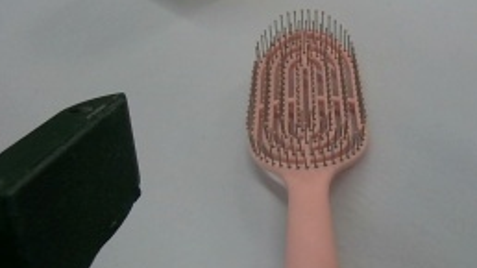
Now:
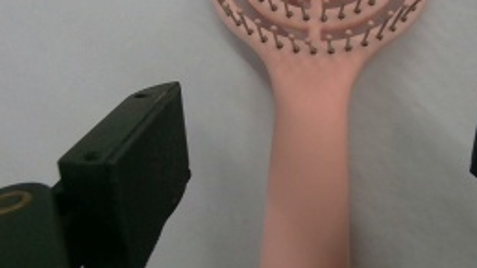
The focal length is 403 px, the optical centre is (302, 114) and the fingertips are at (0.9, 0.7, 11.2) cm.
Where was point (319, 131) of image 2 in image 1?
[313, 205]
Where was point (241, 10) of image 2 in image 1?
[269, 156]
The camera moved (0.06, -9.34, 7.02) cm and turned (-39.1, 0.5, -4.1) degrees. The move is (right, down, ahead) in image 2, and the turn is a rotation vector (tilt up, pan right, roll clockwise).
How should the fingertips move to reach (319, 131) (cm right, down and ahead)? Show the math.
In image 1: (313, 205)
Lens distortion: small
Without the rotation = (313, 205) rotated by (39.1, -0.5, 4.1) degrees = (314, -85)
Disparity in y = -85 - 131 = -216 px
Pixels from centre = -85 - 114 = -199 px
Depth = (focal length × move down - pixels from centre × move ahead) / disparity = (403 × (-9.34) - (-199) × 7.02) / (-216) = (-3764.02 - (-1396.98)) / (-216) = -2367.04 / (-216) = 11.0 cm
Right of the camera = (x - centre x) × depth / focal length = (319 - 302) × 11.0 / 403 = 0.5 cm
Down from the camera = (y - centre y) × depth / focal length = (131 - 114) × 11.0 / 403 = 0.5 cm
Offset = (right, down, depth) - fingertips = (0.5, 0.5, 11.0) - (0.9, 0.7, 11.2) = (-0.4, -0.2, -0.2) cm
Between the fingers? yes
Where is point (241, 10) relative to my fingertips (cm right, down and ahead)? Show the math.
In image 1: (269, 156)
Lens distortion: small
Without the rotation = (269, 156) rotated by (39.1, -0.5, 4.1) degrees = (267, -153)
Disparity in y = -153 - 10 = -163 px
Pixels from centre = -153 - 114 = -267 px
Depth = (focal length × move down - pixels from centre × move ahead) / disparity = (403 × (-9.34) - (-267) × 7.02) / (-163) = (-3764.02 - (-1874.34)) / (-163) = -1889.68 / (-163) = 11.6 cm
Right of the camera = (x - centre x) × depth / focal length = (241 - 302) × 11.6 / 403 = -1.8 cm
Down from the camera = (y - centre y) × depth / focal length = (10 - 114) × 11.6 / 403 = -3.0 cm
Offset = (right, down, depth) - fingertips = (-1.8, -3.0, 11.6) - (0.9, 0.7, 11.2) = (-2.7, -3.7, 0.4) cm
Between the fingers? no
